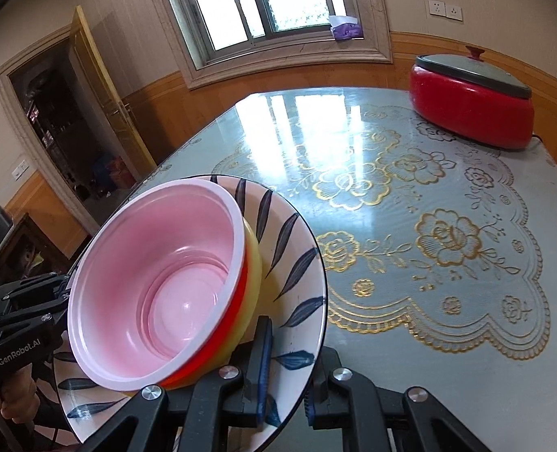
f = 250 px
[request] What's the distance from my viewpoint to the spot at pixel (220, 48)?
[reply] Roughly 145.1 centimeters from the viewpoint.
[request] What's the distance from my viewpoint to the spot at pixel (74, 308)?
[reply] Roughly 10.3 centimeters from the viewpoint.
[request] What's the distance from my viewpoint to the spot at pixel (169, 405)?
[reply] Roughly 6.0 centimeters from the viewpoint.
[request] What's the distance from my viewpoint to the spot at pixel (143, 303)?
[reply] Roughly 14.1 centimeters from the viewpoint.
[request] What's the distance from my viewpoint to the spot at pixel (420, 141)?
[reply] Roughly 40.2 centimeters from the viewpoint.
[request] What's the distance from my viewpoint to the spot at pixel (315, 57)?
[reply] Roughly 116.4 centimeters from the viewpoint.
